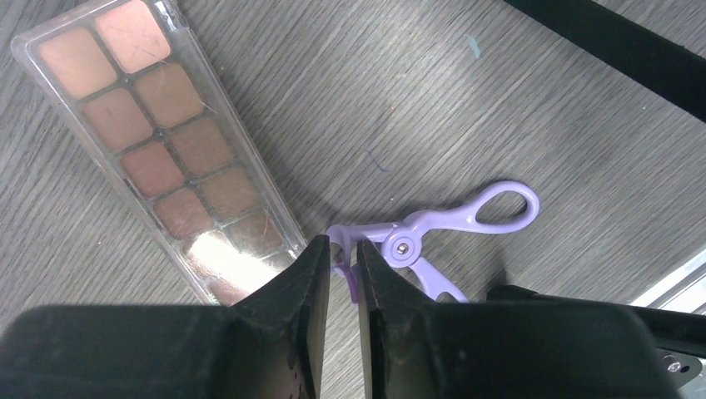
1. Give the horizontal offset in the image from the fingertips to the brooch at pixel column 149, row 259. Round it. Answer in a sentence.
This image doesn't seem to have a brooch in it.
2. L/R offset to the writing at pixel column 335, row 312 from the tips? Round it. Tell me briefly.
I can't see the writing here.
3. To get my fingers lined up with the purple eyelash curler at pixel column 430, row 219, which way and how far do I move sideways? Round it. Tell me briefly.
4 cm to the right or so.
4. Find the long palette and give the pixel.
column 166, row 141
